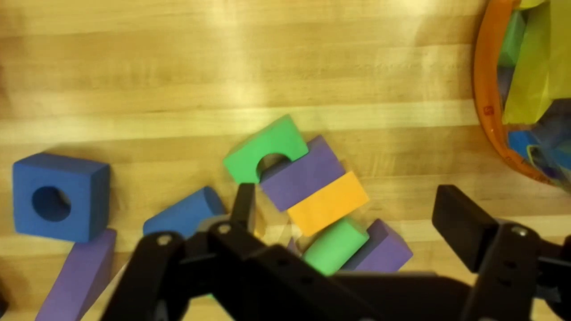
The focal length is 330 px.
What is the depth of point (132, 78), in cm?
32.7
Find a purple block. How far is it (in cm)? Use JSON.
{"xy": [292, 179], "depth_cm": 31.1}
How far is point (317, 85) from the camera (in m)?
0.329
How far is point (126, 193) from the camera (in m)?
0.362
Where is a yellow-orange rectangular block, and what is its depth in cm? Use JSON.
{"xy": [341, 196], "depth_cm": 31.6}
